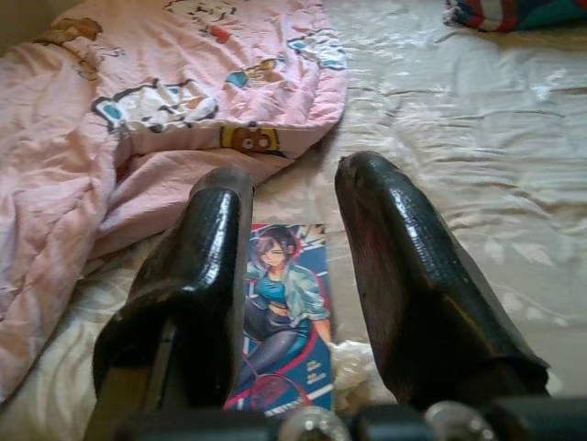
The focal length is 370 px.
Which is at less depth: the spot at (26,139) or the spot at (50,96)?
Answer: spot at (26,139)
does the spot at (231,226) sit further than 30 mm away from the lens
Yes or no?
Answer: Yes
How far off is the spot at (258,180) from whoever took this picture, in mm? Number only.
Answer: 460
